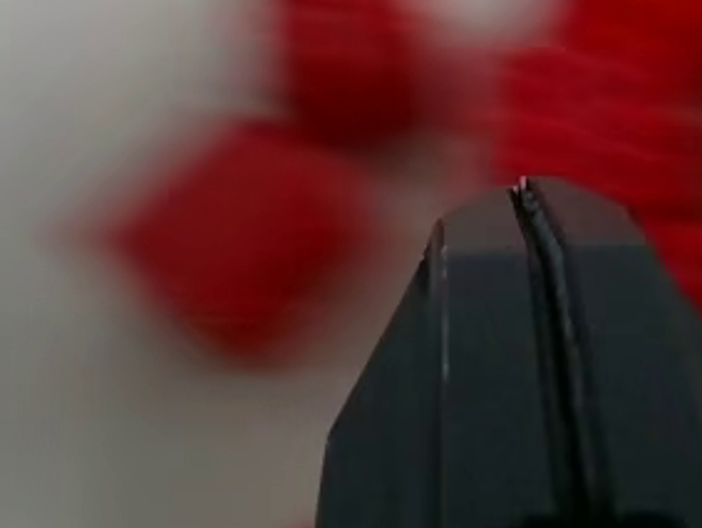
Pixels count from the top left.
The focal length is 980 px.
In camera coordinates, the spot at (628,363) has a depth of six centimetres.
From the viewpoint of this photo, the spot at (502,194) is nine centimetres away.
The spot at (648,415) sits six centimetres from the camera.
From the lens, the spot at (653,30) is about fourteen centimetres away.
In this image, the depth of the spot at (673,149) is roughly fourteen centimetres.
